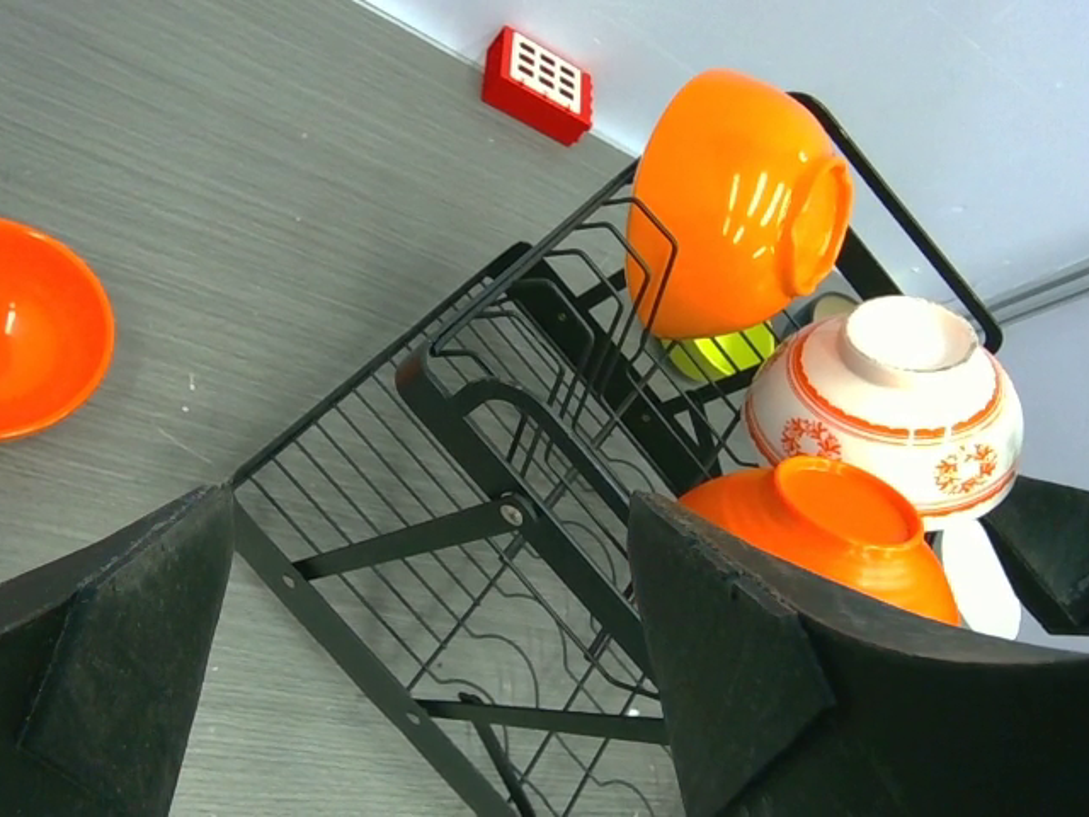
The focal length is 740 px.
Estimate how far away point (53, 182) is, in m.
0.43
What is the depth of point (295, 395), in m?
0.46
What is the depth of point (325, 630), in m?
0.39
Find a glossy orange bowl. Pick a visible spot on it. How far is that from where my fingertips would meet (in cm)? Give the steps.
Where the fingertips would meet: pixel (428, 501), depth ~ 14.9 cm
Glossy orange bowl: pixel (744, 179), depth ~ 27.7 cm
Forward = object depth - fingertip depth = 27.7 - 14.9 = 12.8 cm
Right of the fingertips ~ 11.8 cm
Down from the fingertips ~ -10.6 cm
Straight-line distance = sqrt(forward**2 + right**2 + down**2) = sqrt(12.8**2 + 11.8**2 + (-10.6)**2) = 20.4 cm
